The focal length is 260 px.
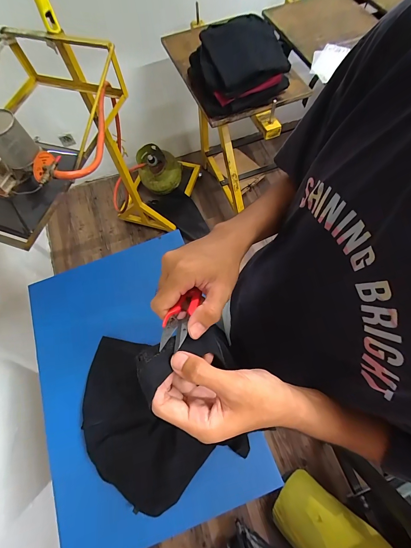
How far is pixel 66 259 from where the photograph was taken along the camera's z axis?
1.73 meters

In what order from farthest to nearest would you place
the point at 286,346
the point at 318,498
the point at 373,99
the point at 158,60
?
1. the point at 158,60
2. the point at 318,498
3. the point at 286,346
4. the point at 373,99

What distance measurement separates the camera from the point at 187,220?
1.63 metres

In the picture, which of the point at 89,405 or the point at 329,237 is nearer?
the point at 329,237

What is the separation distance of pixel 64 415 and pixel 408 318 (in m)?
0.88

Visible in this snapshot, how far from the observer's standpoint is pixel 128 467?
56.2 centimetres

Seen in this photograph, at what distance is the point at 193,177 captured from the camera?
1.70 m

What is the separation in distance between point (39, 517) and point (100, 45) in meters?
1.56

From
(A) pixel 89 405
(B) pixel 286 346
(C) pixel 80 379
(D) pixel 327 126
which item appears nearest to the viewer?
(D) pixel 327 126

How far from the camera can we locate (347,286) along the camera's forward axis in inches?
10.02

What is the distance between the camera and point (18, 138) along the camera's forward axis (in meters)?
0.59

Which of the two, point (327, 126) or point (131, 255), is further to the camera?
point (131, 255)

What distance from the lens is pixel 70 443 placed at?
2.347 ft

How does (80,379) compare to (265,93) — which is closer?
(80,379)

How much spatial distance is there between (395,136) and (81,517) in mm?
897

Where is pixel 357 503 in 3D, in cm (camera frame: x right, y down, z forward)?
(60.1, 90.8, 102.1)

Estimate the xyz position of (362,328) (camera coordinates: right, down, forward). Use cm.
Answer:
(14.9, 5.2, 24.5)

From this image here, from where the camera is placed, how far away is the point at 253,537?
98.5cm

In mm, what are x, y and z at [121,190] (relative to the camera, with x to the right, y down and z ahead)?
(-601, -601, 1845)

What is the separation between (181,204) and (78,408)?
1269 millimetres

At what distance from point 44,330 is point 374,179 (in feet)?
2.90

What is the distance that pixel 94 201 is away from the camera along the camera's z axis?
184.2cm

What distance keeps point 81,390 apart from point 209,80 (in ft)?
3.58
